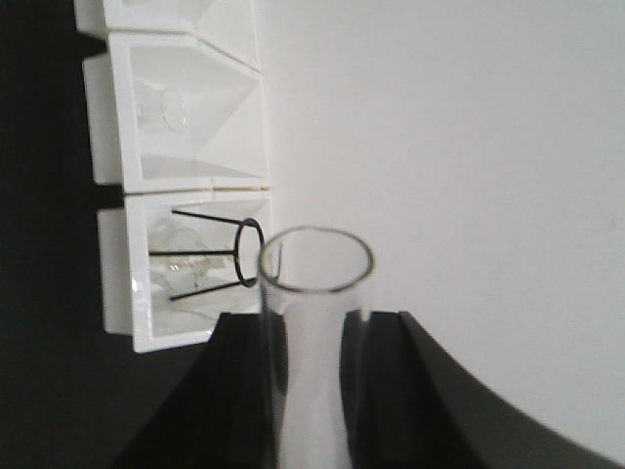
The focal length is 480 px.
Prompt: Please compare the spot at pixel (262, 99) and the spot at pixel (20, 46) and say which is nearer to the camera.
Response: The spot at pixel (20, 46)

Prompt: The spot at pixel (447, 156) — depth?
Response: Approximately 61.0 cm

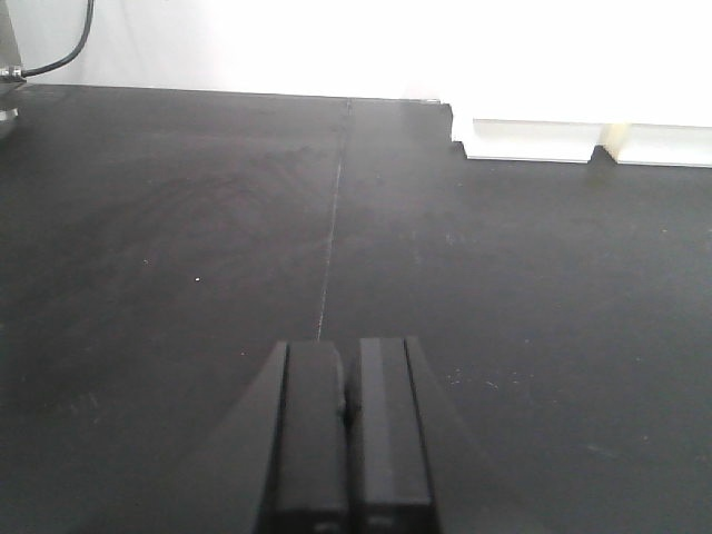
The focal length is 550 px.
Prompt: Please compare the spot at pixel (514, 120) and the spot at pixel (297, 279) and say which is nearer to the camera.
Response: The spot at pixel (297, 279)

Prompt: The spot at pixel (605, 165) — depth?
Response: Approximately 58.6 cm

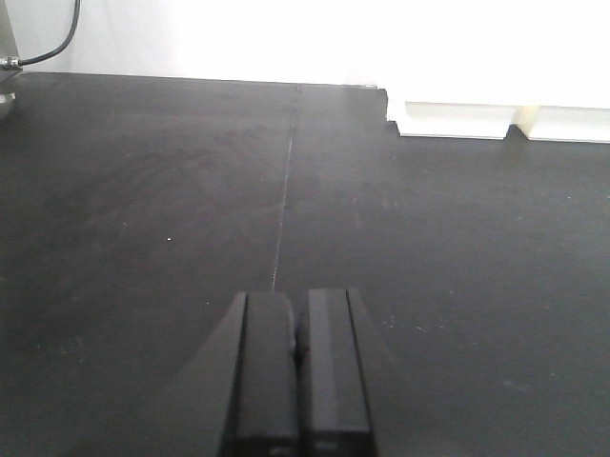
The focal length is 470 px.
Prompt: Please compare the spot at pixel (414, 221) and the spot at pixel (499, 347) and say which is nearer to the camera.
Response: The spot at pixel (499, 347)

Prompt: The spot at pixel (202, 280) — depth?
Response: Approximately 35.2 cm

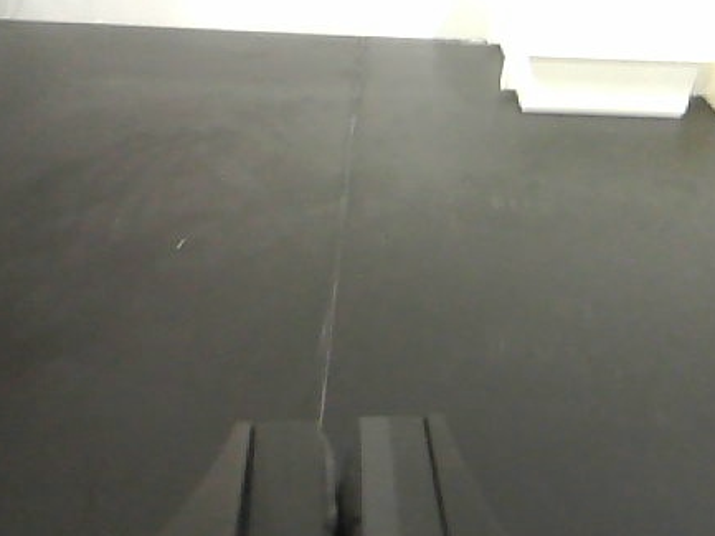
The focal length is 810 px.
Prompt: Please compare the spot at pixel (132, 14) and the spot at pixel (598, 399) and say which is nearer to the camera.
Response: The spot at pixel (598, 399)

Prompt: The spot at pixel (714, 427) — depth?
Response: Approximately 35.5 cm

